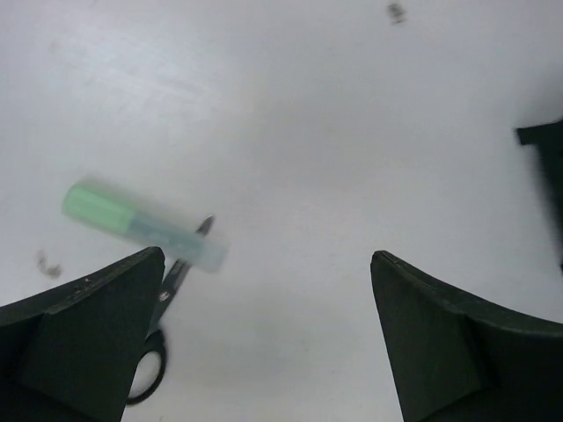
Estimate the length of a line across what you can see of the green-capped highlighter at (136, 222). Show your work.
Physical size: about 12.1 cm
Edges: (67, 194), (223, 258)
Size in pixels = sqrt((223 - 67)^2 + (258 - 194)^2) = 169 px
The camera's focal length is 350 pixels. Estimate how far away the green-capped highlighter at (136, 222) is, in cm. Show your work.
Depth = focal length * physical size / size in pixels = 350 * 12.1 / 169 = 25.1 cm
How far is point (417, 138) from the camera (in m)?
0.327
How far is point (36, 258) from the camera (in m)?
0.244
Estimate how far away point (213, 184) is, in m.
0.276
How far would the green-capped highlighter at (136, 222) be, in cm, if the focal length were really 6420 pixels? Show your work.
Depth = focal length * physical size / size in pixels = 6420 * 12.1 / 169 = 459.7 cm
